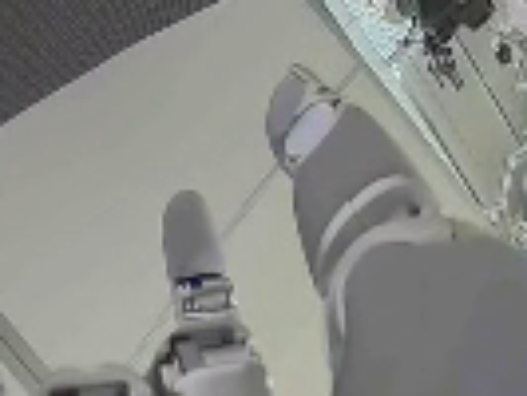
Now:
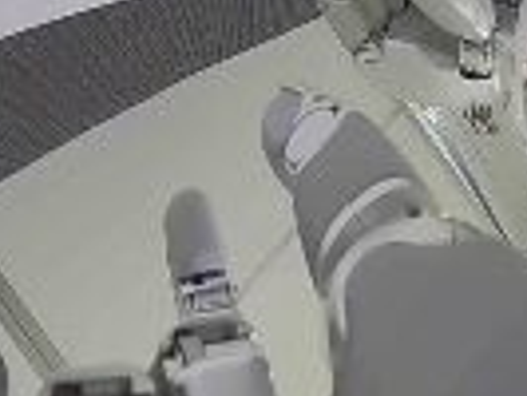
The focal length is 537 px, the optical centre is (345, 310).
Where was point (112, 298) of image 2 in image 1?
[72, 276]
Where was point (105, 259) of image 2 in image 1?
[63, 236]
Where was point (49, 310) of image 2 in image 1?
[9, 293]
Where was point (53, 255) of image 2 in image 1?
[10, 236]
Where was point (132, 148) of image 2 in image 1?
[87, 121]
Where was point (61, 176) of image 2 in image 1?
[15, 155]
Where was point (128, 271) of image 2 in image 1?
[87, 246]
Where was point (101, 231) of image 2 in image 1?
[57, 208]
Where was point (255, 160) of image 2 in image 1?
[212, 125]
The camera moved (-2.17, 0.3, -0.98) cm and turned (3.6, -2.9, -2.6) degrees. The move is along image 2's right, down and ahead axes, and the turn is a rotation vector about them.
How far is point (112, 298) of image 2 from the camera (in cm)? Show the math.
Match in image 1: (72, 276)
Lens distortion: too large to triangulate
Depth by eye ≈ 109.4 cm
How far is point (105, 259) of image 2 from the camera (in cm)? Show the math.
Match in image 1: (63, 236)
Lens distortion: too large to triangulate
Depth by eye ≈ 109.2 cm
